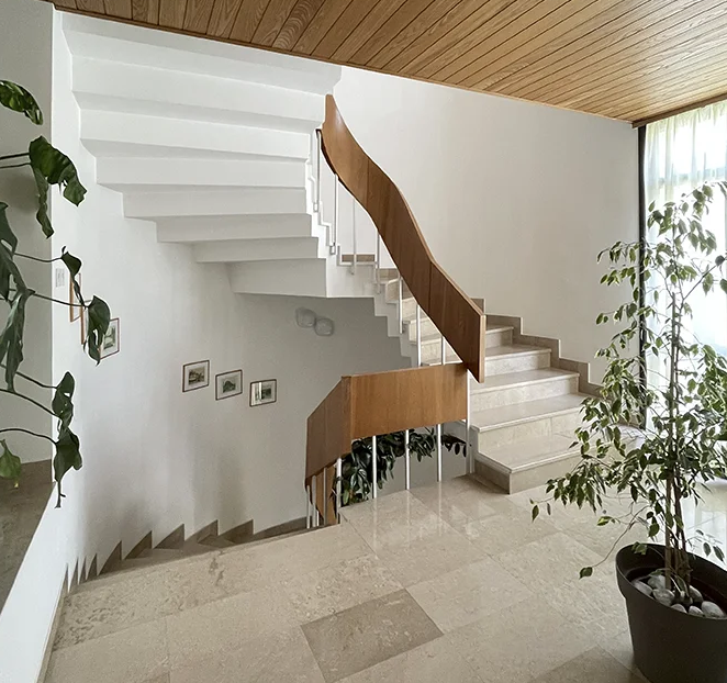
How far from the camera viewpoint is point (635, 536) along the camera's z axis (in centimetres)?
257

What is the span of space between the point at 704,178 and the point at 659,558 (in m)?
2.69

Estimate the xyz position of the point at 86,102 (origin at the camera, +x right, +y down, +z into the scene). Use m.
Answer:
(-1.39, -1.19, 2.43)

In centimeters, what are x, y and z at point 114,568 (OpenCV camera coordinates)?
(-174, 158, 337)

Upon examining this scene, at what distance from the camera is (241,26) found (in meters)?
2.13

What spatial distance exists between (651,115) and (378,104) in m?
2.69

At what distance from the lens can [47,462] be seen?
191 centimetres

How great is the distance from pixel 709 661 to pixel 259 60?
3.05 meters

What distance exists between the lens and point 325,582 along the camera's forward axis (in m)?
2.16

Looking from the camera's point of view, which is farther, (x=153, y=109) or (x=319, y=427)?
(x=319, y=427)

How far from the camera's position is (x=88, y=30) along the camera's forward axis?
2.12 m

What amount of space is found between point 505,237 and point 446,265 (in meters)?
0.71

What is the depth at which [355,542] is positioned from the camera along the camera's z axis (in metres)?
2.48

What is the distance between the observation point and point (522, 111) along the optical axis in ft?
15.4

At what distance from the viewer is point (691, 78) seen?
2.87 metres

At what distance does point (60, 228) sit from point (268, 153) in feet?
4.24

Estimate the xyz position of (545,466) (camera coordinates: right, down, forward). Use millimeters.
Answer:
(1155, 794, 3135)

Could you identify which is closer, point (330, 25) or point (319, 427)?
point (330, 25)

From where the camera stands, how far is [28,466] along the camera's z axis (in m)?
1.88

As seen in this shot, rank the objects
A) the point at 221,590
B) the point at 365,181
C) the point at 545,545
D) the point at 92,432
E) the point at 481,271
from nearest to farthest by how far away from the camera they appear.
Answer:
the point at 221,590, the point at 545,545, the point at 92,432, the point at 365,181, the point at 481,271

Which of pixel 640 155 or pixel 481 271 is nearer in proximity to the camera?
pixel 640 155

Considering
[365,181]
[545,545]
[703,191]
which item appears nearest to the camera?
[703,191]

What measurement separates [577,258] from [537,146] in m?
1.15
